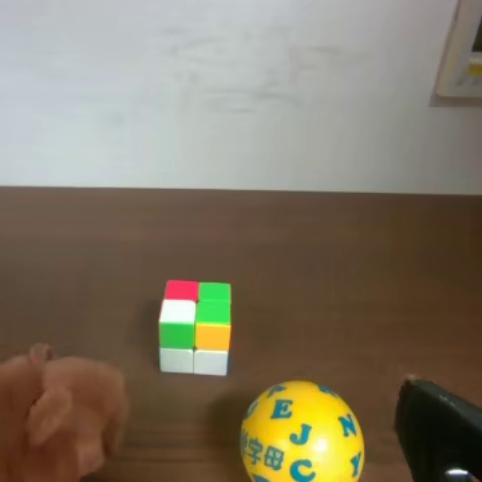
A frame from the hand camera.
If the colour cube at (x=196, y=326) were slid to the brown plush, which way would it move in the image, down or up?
down

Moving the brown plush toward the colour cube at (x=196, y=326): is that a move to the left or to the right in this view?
right

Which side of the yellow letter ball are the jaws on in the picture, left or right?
left

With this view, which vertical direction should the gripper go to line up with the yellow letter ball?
down

